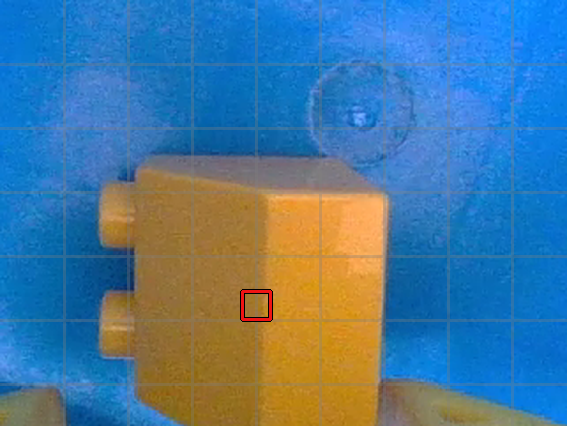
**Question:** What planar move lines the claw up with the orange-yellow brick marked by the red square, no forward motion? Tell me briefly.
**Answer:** Jog 0 in to the right and 1 in up.

